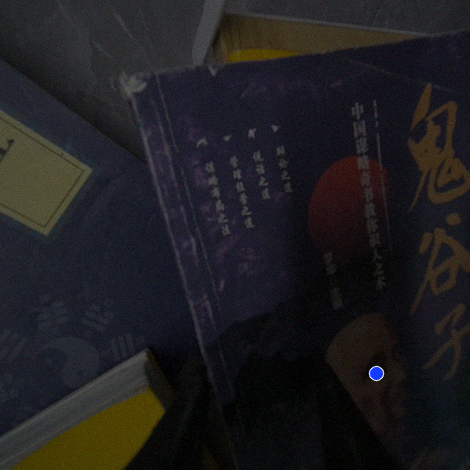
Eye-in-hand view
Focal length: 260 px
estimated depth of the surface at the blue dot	10.6 centimeters
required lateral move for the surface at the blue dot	right
